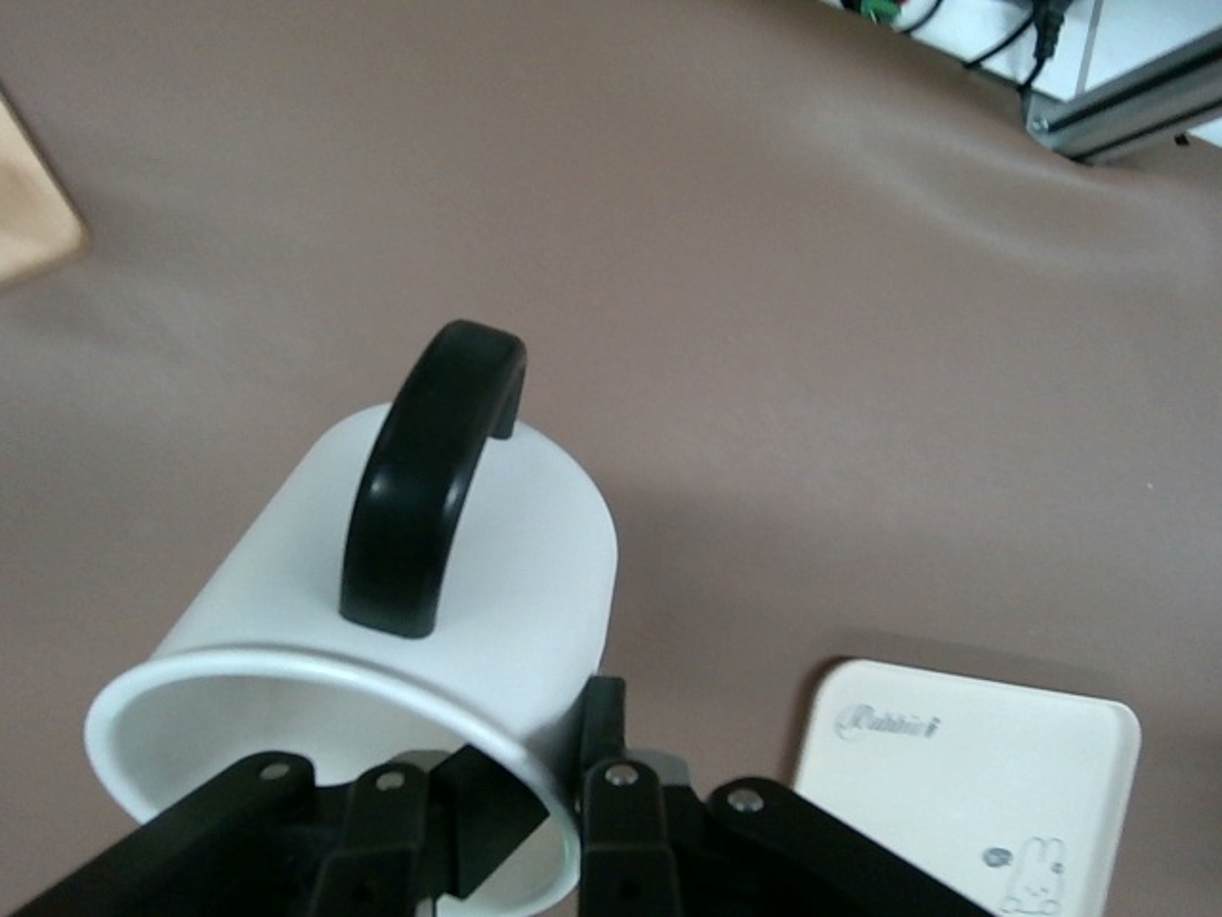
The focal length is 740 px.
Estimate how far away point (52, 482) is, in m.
0.40
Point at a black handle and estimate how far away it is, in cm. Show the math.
Pixel: (461, 396)
Endpoints: (368, 625), (487, 327)
Span in pixels = sqrt((487 - 368)**2 + (625 - 327)**2) = 321 px
Real span ~ 5.7 cm
Distance = focal length * real span / span in pixels = 740 * 5.7 / 321 = 13.1 cm
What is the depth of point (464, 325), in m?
0.14
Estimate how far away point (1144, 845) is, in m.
0.63
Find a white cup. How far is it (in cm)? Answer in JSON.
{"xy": [260, 669], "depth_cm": 11.2}
